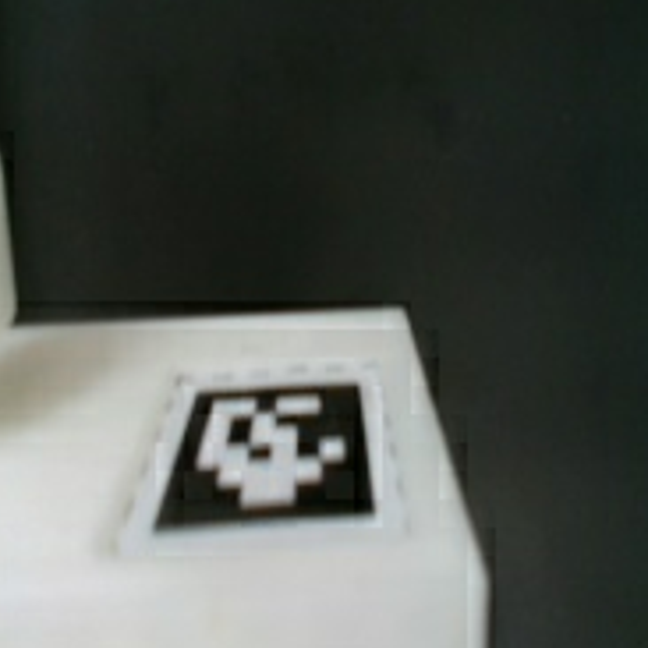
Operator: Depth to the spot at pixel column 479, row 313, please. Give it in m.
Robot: It's about 0.141 m away.
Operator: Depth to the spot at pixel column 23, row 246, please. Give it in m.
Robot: It's about 0.138 m away.
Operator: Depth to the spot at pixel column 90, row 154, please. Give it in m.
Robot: It's about 0.135 m away.
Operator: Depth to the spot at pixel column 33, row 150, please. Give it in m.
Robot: It's about 0.135 m away.
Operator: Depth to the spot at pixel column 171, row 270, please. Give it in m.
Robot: It's about 0.139 m away.
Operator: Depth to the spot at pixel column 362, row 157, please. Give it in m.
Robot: It's about 0.135 m away.
